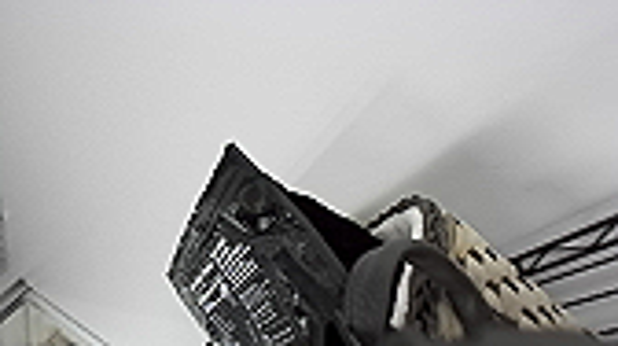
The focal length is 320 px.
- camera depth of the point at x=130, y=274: 0.793 meters
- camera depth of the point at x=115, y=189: 0.621 meters
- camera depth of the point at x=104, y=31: 0.433 meters
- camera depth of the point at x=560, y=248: 0.316 meters
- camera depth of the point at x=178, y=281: 0.325 meters
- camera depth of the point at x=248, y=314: 0.253 meters
